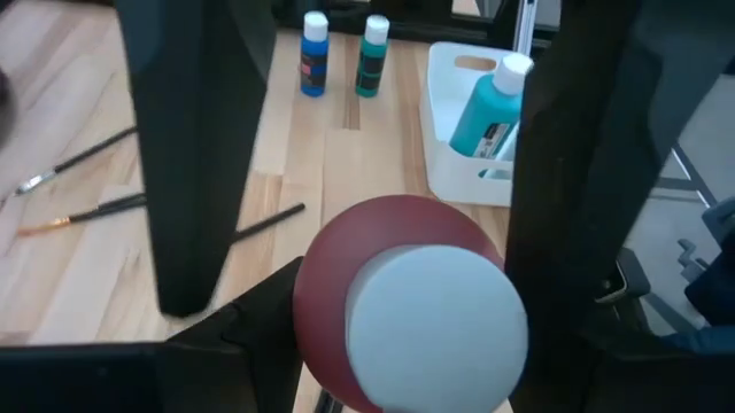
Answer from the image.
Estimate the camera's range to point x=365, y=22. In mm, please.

approximately 577 millimeters

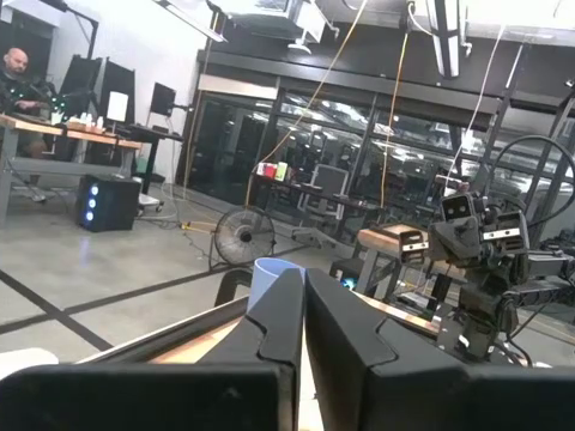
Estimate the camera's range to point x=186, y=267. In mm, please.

approximately 3225 millimeters

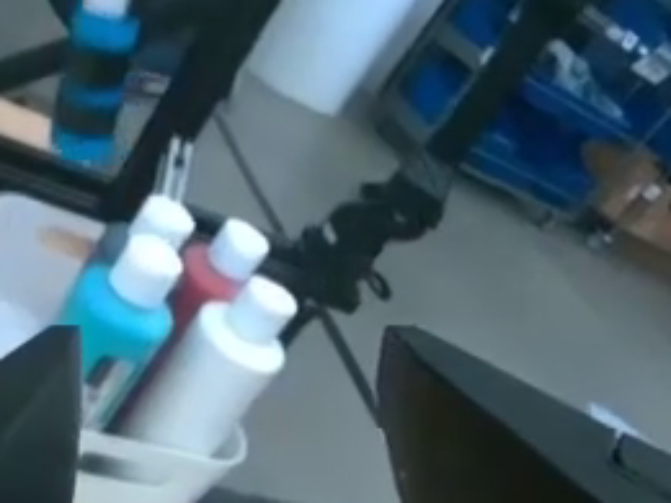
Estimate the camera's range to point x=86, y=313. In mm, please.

approximately 363 millimeters

